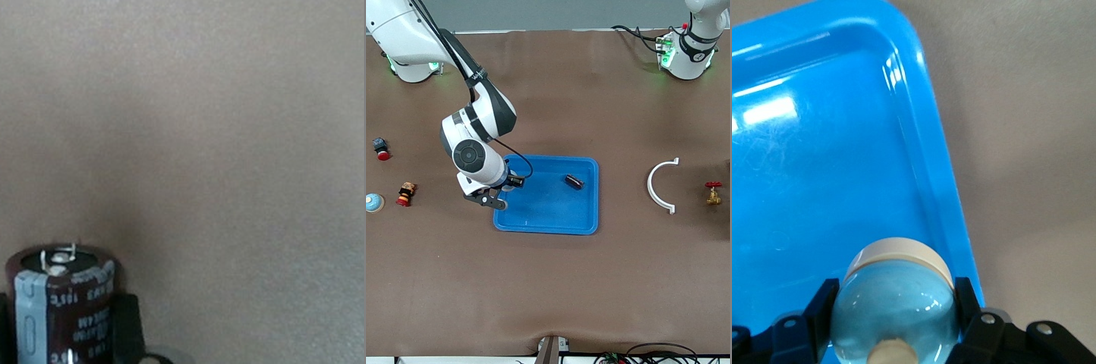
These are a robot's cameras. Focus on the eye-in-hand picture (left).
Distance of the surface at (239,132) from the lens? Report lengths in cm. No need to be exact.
Around 16 cm.
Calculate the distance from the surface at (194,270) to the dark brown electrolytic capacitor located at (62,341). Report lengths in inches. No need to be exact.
Around 2 in.
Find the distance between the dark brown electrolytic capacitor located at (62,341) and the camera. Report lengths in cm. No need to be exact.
Around 14 cm.
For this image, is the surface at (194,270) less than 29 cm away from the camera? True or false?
True.
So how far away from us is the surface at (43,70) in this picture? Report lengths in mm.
Around 148 mm.
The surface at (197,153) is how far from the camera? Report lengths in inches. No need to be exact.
Around 6 in.
